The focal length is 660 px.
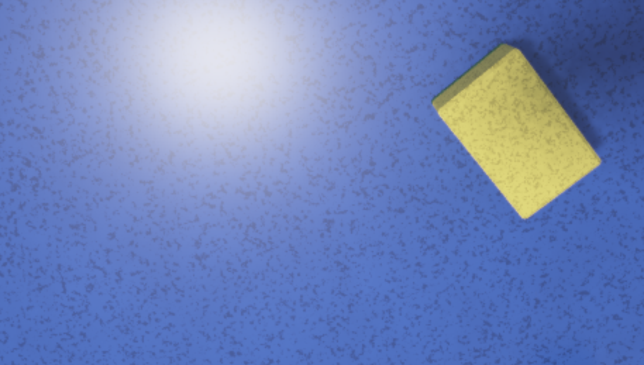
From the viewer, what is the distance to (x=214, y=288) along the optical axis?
0.45 metres

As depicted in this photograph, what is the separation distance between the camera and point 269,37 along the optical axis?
400mm

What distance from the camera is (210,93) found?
41.1cm

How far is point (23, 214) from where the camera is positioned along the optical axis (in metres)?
0.44

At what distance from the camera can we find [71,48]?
1.335 feet

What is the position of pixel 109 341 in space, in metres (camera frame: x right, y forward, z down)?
(-0.147, 0.464, 0.111)

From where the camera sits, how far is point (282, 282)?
446 millimetres

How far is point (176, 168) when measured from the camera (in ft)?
1.40

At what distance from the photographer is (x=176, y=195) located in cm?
43.1
